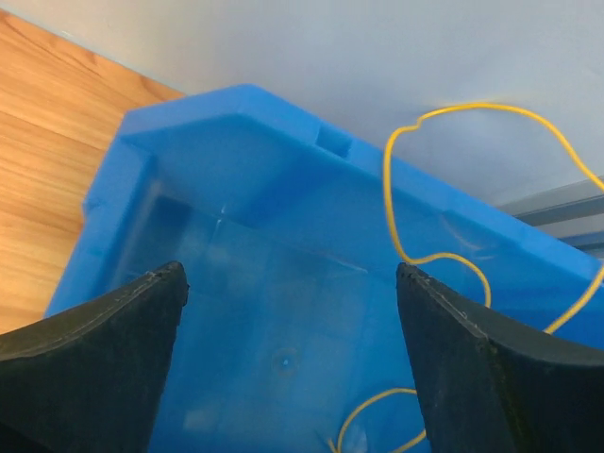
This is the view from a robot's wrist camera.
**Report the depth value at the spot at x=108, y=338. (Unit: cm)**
9.0

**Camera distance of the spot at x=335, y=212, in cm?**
16.9

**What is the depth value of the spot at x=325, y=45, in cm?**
16.3

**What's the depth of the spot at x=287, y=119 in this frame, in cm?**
12.1

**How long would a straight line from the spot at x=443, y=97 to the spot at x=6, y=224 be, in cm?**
20.2

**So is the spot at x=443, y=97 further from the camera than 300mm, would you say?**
no

